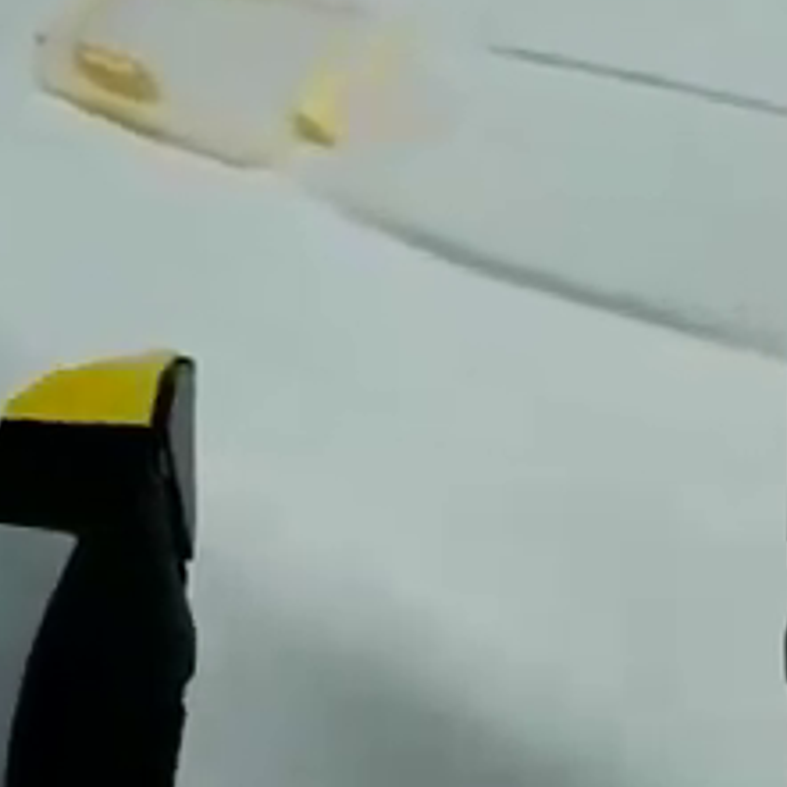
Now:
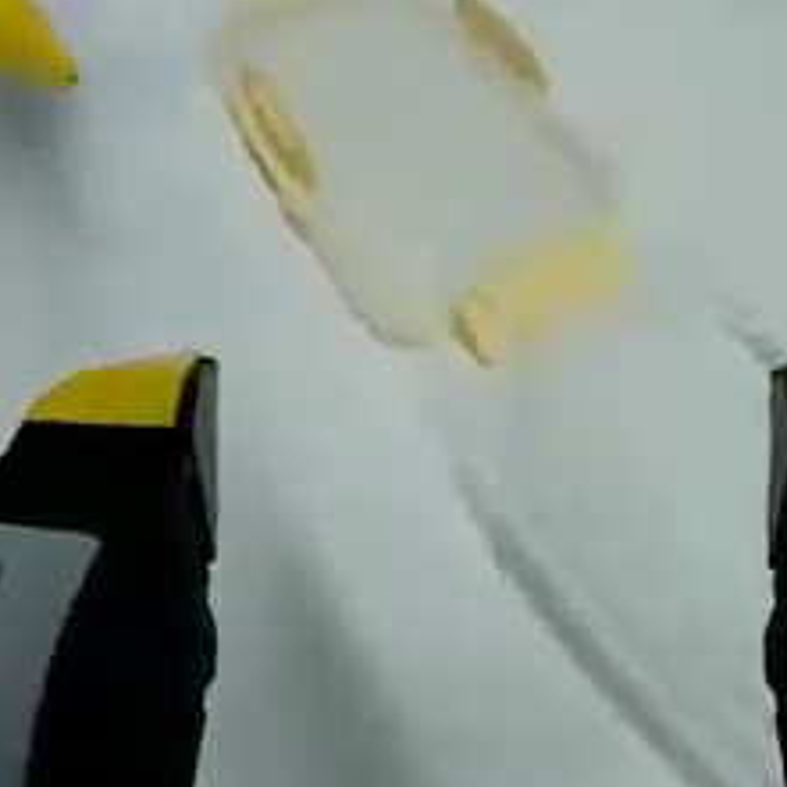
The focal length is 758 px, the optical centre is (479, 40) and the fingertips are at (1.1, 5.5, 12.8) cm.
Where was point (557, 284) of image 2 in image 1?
[360, 82]
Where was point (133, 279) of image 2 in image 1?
[53, 237]
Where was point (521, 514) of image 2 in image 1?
[411, 215]
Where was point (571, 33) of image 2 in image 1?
out of view
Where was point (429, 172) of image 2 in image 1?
[233, 60]
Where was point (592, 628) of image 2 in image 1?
[503, 257]
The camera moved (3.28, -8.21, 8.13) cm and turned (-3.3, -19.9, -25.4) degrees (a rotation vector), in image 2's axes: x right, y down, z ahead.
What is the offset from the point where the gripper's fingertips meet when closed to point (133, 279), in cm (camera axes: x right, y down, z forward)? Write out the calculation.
In image 1: (53, 237)
Lens distortion: too large to triangulate
Depth by eye ~ 23.2 cm
Right of the camera ~ -11.9 cm
Down from the camera ~ 8.2 cm
From the fingertips = (right, down, depth) - fingertips = (-11.9, 8.2, 23.2) - (1.1, 5.5, 12.8) = (-13.0, 2.7, 10.4) cm
Between the fingers? no
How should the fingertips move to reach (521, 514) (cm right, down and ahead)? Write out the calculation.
In image 1: (411, 215)
Lens distortion: too large to triangulate
Depth by eye ~ 18.1 cm
Right of the camera ~ 1.2 cm
Down from the camera ~ 13.2 cm
From the fingertips = (right, down, depth) - fingertips = (1.2, 13.2, 18.1) - (1.1, 5.5, 12.8) = (0.1, 7.7, 5.3) cm
Between the fingers? no
